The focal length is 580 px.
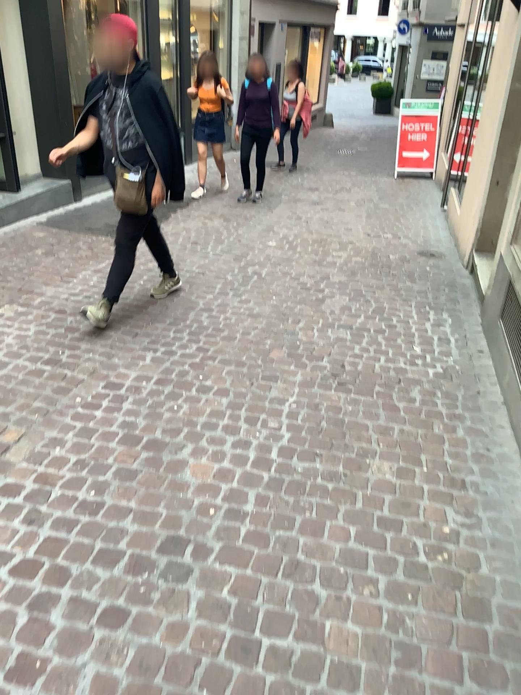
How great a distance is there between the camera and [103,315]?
3588mm

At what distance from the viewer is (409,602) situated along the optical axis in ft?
5.79

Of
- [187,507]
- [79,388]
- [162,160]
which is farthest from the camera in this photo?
[162,160]

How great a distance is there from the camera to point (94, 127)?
11.5 ft

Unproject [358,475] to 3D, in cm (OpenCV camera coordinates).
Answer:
(40, 55, 234)

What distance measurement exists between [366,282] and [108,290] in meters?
2.03

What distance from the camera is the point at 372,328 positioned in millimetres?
3750

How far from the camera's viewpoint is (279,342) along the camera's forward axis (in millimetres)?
3506

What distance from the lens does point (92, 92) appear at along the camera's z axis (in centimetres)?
348

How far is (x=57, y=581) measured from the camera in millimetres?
1804

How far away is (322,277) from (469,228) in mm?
1383

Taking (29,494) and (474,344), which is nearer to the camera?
(29,494)

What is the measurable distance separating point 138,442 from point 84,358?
2.93 feet

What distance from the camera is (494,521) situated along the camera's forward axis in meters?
2.11

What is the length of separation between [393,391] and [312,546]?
1.24 m

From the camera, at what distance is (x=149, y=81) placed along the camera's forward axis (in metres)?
3.33

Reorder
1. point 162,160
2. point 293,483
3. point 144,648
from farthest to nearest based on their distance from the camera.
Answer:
point 162,160 > point 293,483 > point 144,648

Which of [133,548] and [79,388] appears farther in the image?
[79,388]

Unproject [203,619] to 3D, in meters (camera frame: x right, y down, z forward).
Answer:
(-0.16, 0.82, 1.69)

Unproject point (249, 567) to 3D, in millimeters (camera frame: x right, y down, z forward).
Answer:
(-32, 738, 1876)

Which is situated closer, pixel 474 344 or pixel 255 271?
pixel 474 344

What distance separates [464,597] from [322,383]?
143 centimetres

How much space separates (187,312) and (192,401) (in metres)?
1.17
